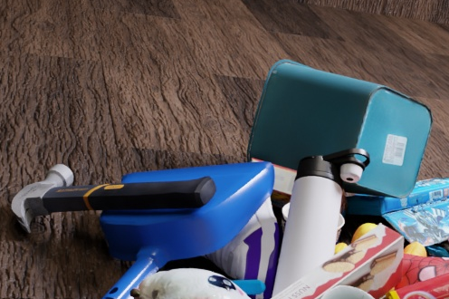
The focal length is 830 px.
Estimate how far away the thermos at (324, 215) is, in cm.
103.8
